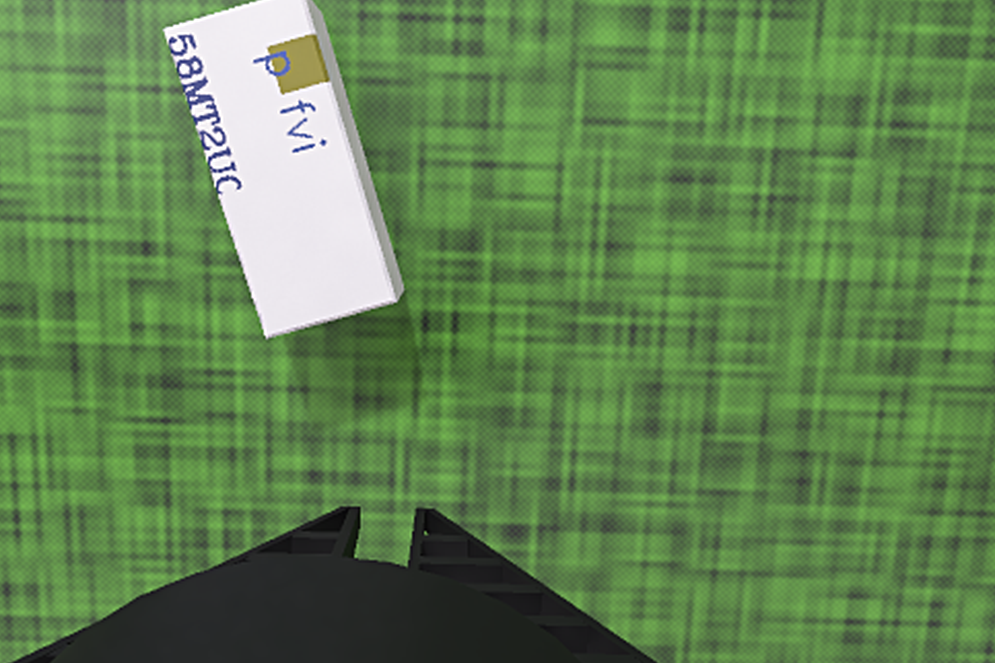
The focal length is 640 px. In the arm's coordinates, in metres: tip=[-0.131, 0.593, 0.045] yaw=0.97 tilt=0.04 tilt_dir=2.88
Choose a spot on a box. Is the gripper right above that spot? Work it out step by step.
Box: pixel (287, 161)
Going straight down, the gripper lands at: (406, 433)
Offset right in the image ~ -0.024 m
Offset up in the image ~ 0.066 m
Image right, in the arm's axes = (cos(yaw), sin(yaw)) = (cos(0.97), sin(0.97)) = (0.565, 0.825)
Image up, in the arm's axes = (-sin(yaw), cos(yaw)) = (-0.825, 0.565)
Move = offset right * image right + offset up * image up = -0.024 * (0.565, 0.825) + 0.066 * (-0.825, 0.565) = (-0.068, 0.017) m
New position = tip + move = (-0.131, 0.593) + (-0.068, 0.017) = (-0.199, 0.610) m
Length of the move = sqrt((-0.068)**2 + 0.017**2) = 0.070 m
Lined up (within 0.02 m)? 0.070 >= 0.02, so no
